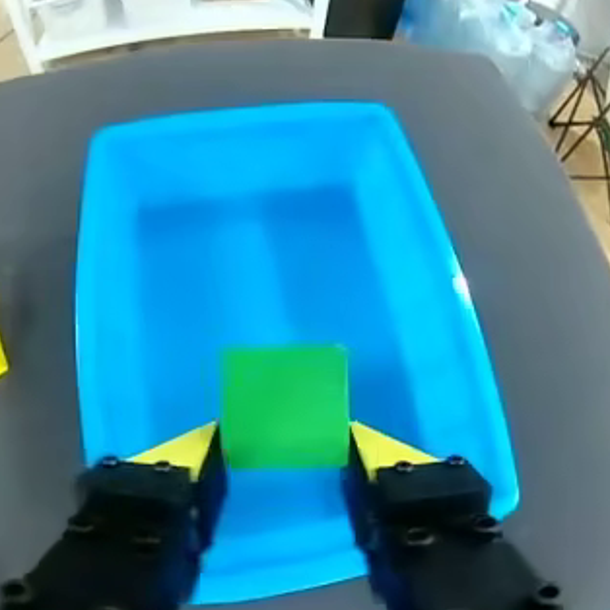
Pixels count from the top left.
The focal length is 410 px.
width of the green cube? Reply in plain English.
The width of the green cube is 3.6 centimeters.
